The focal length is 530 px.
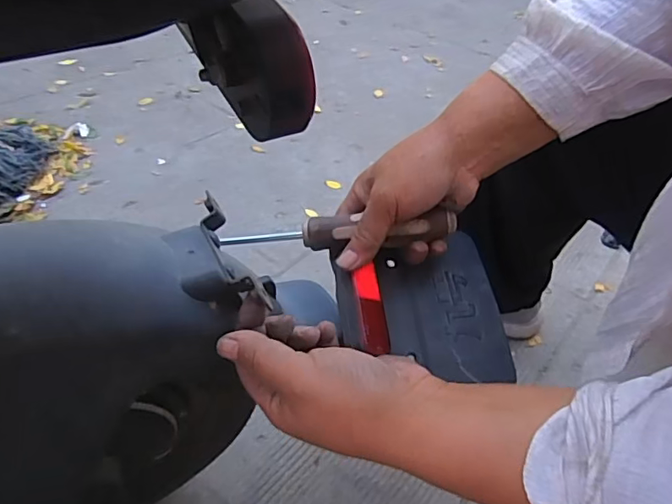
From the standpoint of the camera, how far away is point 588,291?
876 millimetres

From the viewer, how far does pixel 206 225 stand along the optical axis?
34.9 cm

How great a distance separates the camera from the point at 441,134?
1.193 feet

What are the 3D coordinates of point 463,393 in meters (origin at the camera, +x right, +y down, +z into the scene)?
(0.068, 0.075, 0.281)

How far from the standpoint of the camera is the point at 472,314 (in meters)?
0.414

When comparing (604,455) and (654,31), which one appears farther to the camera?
(654,31)

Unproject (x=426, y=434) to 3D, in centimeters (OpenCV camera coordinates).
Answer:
(4.5, 8.9, 26.2)

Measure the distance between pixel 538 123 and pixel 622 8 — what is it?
0.286 feet

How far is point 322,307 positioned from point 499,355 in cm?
15.5

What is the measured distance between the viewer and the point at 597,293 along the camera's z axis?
874mm

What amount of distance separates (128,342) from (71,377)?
0.100 ft

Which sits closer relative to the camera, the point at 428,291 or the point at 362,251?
the point at 362,251

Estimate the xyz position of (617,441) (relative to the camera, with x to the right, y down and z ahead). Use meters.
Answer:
(0.124, 0.084, 0.234)

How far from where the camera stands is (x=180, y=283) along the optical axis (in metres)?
0.312

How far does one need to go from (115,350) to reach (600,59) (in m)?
0.339

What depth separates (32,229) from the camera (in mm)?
279

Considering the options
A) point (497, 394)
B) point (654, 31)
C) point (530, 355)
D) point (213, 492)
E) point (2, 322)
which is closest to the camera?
point (2, 322)

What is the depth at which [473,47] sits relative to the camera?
5.824ft

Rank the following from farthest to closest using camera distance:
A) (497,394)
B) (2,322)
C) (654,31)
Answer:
1. (654,31)
2. (497,394)
3. (2,322)

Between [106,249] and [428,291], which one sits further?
[428,291]

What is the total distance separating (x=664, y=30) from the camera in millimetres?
325

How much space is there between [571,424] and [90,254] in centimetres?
25.6

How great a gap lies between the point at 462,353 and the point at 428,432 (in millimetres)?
147
